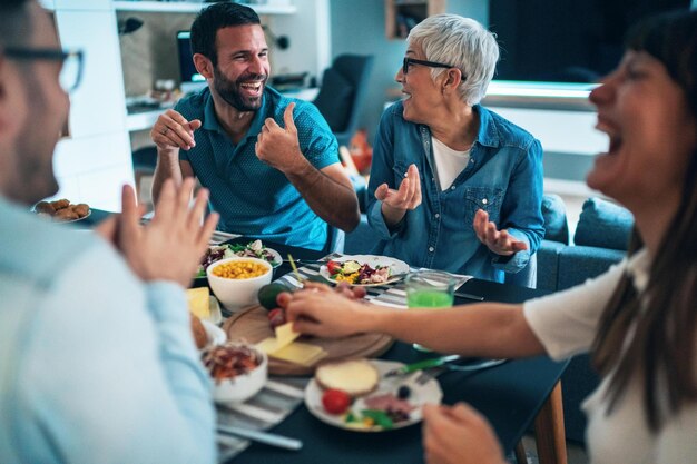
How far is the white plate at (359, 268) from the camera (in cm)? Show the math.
Endpoints: (319, 270), (410, 270)
Physical size: about 23.3 cm
Apparent size = 410 - 319 = 91 px
Focal length: about 630 px
Distance = focal length * physical size / apparent size = 630 * 23.3 / 91 = 161.3 cm
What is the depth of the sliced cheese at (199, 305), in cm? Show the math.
Endpoints: (200, 287), (200, 318)
Physical size: about 6.5 cm
Apparent size = 318 - 287 = 31 px
Distance = focal length * physical size / apparent size = 630 * 6.5 / 31 = 132.1 cm
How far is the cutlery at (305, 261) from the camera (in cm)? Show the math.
Endpoints: (283, 259), (323, 261)
Physical size: about 10.3 cm
Apparent size = sqrt((323 - 283)^2 + (261 - 259)^2) = 40 px
Distance = focal length * physical size / apparent size = 630 * 10.3 / 40 = 162.2 cm
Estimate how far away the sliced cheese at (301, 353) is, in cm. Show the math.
Endpoints: (268, 356), (327, 353)
Physical size: about 10.3 cm
Apparent size = sqrt((327 - 268)^2 + (356 - 353)^2) = 59 px
Distance = focal length * physical size / apparent size = 630 * 10.3 / 59 = 110.0 cm
